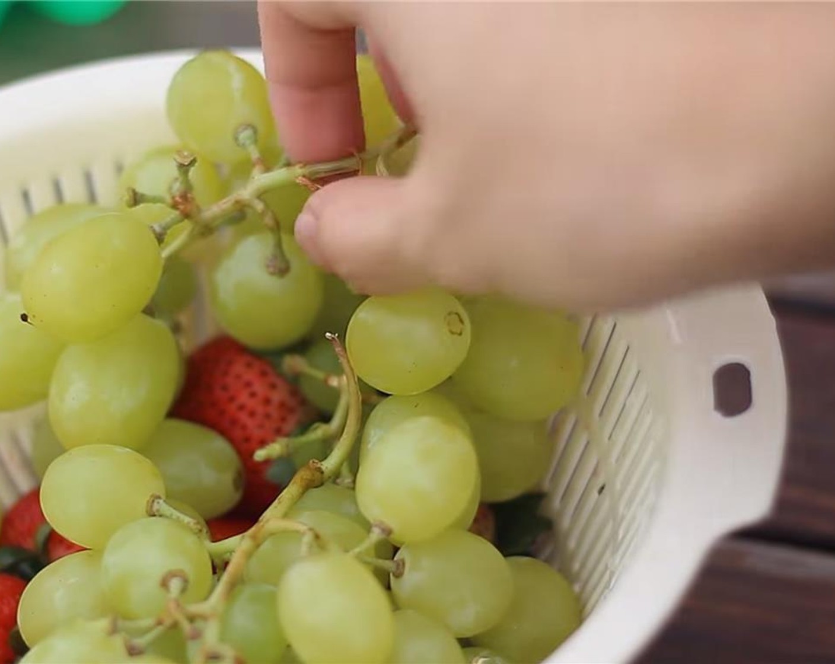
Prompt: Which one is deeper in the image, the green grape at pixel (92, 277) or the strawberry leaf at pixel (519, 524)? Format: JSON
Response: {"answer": "strawberry leaf"}

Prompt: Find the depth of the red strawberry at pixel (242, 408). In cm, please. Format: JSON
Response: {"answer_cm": 34.9}

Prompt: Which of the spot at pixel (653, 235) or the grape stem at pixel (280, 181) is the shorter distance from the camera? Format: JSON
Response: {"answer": "spot at pixel (653, 235)"}

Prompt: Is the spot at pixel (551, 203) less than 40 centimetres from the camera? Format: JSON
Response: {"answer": true}

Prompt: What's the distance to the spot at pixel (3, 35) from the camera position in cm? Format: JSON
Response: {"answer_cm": 43.7}

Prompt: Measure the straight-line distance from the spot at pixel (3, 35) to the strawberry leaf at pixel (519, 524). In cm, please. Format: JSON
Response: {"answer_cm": 19.6}

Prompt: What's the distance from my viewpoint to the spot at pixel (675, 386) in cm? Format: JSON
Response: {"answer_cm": 29.0}

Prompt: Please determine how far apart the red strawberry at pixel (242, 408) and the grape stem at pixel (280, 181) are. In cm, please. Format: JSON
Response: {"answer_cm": 7.4}

